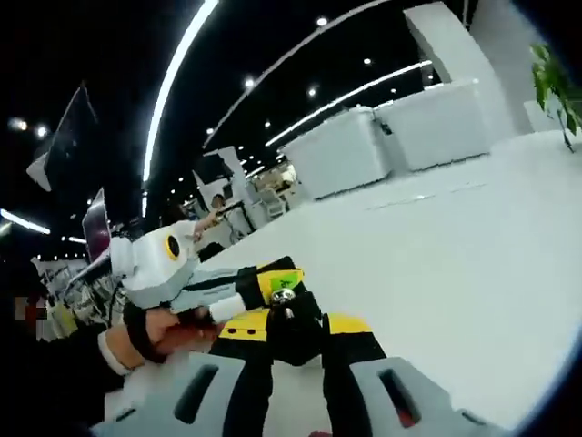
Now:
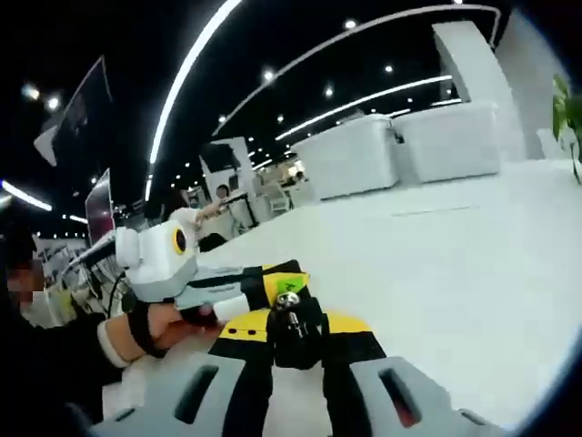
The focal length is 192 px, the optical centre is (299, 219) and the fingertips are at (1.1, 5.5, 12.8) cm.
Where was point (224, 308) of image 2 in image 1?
[219, 308]
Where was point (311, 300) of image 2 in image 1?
[307, 295]
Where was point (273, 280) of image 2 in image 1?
[267, 278]
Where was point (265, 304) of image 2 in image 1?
[261, 302]
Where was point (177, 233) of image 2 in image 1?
[169, 239]
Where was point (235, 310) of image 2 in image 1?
[232, 310]
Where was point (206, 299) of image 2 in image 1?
[202, 301]
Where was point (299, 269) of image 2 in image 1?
[293, 265]
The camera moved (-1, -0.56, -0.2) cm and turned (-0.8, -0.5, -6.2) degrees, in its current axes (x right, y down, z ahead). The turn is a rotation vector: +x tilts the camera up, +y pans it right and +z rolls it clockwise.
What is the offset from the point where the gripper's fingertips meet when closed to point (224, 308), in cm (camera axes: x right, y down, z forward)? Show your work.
Match in image 1: (219, 308)
Lens distortion: too large to triangulate
Depth ≈ 14.3 cm
Right of the camera ≈ -6.4 cm
Down from the camera ≈ 7.6 cm
Offset = (right, down, depth) - fingertips = (-6.4, 7.6, 14.3) - (1.1, 5.5, 12.8) = (-7.5, 2.1, 1.5) cm
Is that point where the fingertips would close? no
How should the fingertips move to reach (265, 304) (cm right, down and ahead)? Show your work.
Match in image 1: (261, 302)
Lens distortion: too large to triangulate
Depth ≈ 16.2 cm
Right of the camera ≈ -3.1 cm
Down from the camera ≈ 7.8 cm
Offset = (right, down, depth) - fingertips = (-3.1, 7.8, 16.2) - (1.1, 5.5, 12.8) = (-4.2, 2.3, 3.4) cm
Is that point where the fingertips would close? no
